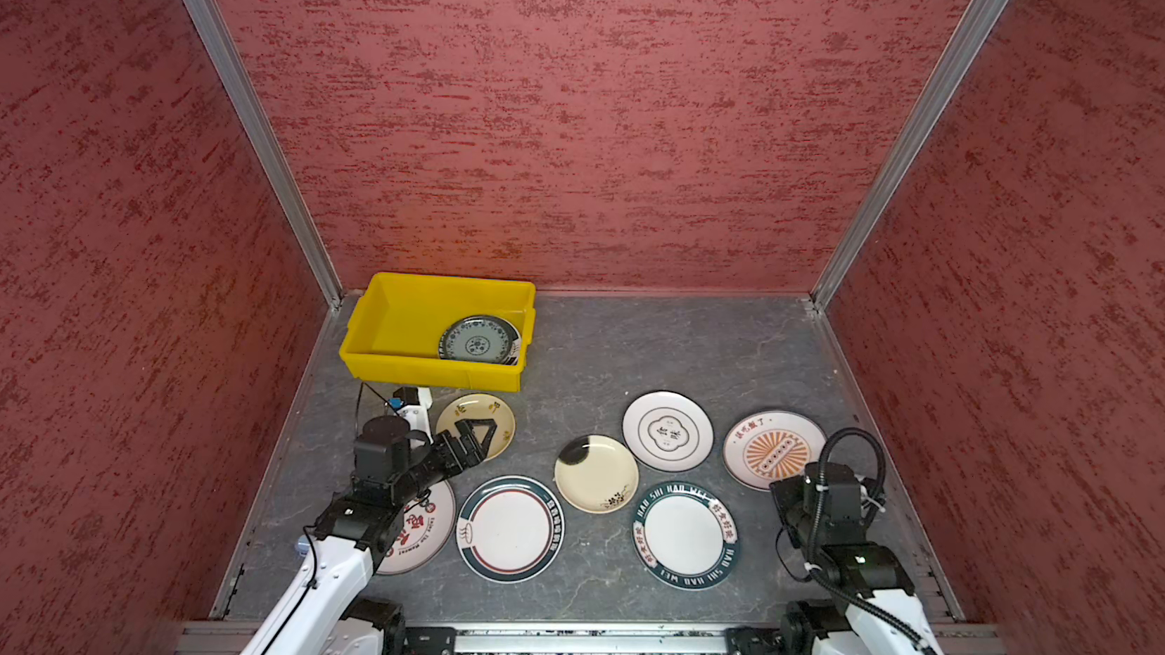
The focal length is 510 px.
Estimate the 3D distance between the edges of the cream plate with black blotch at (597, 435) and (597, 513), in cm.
14.4
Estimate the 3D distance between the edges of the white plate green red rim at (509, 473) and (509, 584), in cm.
18.6
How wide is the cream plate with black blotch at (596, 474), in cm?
15.6
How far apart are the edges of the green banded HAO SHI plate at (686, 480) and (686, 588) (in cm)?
17.9
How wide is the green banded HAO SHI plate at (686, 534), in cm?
18.1
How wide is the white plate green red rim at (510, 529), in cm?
18.6
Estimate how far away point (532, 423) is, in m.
1.014
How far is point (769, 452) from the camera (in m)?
0.922
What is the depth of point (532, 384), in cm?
107.8
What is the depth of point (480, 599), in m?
0.806
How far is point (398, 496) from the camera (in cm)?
65.3
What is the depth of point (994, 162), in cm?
79.8
